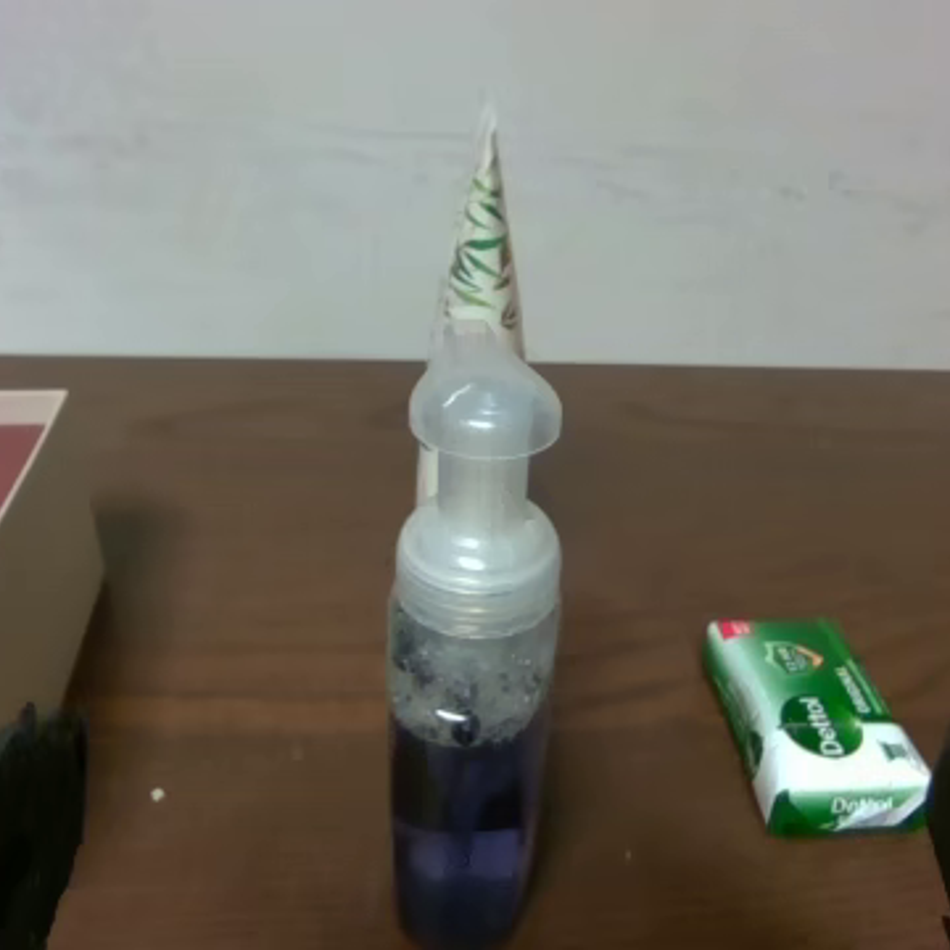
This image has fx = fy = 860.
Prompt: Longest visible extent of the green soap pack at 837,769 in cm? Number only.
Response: 8.4

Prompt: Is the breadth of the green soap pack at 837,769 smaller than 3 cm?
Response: No

